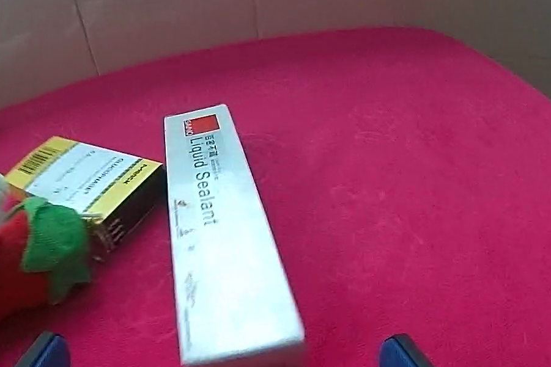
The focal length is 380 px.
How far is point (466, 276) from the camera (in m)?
0.160
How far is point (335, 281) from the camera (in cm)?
17.3
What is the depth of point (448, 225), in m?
0.183
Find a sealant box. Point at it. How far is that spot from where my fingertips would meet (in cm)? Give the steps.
Where the fingertips would meet: at (226, 329), depth ≈ 12.9 cm
Sealant box: at (241, 329), depth ≈ 13.1 cm
Ahead = object depth − fingertip depth = 13.1 − 12.9 = 0.2 cm
Right of the fingertips ≈ 0.5 cm
Down from the fingertips ≈ 0.0 cm
Total distance = √(ahead² + right² + down²) = √(0.2² + 0.5² + 0.0²) = 0.5 cm
